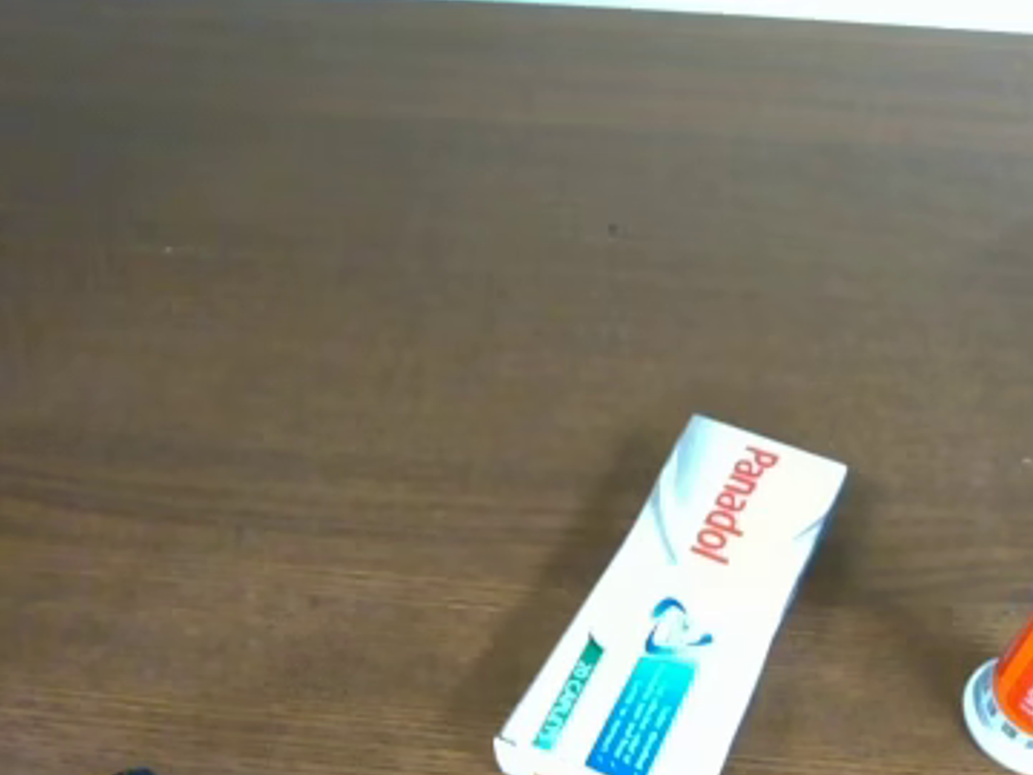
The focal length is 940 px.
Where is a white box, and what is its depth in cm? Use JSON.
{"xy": [615, 739], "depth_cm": 21.6}
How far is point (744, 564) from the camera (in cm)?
24.9
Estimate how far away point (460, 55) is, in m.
0.52
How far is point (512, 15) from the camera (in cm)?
55.3
